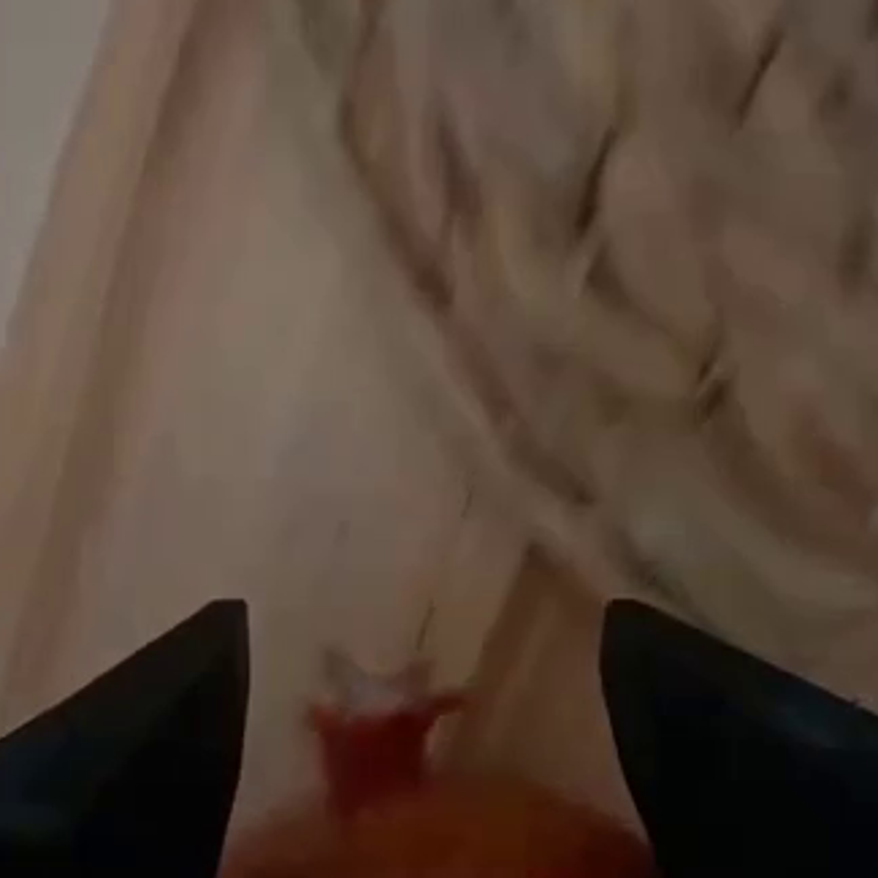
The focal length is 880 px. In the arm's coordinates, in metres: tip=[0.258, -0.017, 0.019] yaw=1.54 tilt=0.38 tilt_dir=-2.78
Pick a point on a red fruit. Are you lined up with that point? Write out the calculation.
Red fruit: at (434, 868)
Spot straight below the gripper: (452, 614)
Error right in the image ≈ -0.003 m
Error up in the image ≈ -0.038 m
Image right, in the arm's axes = (cos(yaw), sin(yaw)) = (cos(1.54), sin(1.54)) = (0.031, 1.000)
Image up, in the arm's axes = (-sin(yaw), cos(yaw)) = (-1.000, 0.031)
Move = error right × image right + error up × image up = -0.003 × (0.031, 1.000) + (-0.038) × (-1.000, 0.031) = (0.038, -0.004) m
Goal = tip + move = (0.258, -0.017) + (0.038, -0.004) = (0.296, -0.021) m
Distance to move = √(0.038² + (-0.004)²) = 0.038 m
Lined up (within 0.02 m)? 0.038 ≥ 0.02, so no
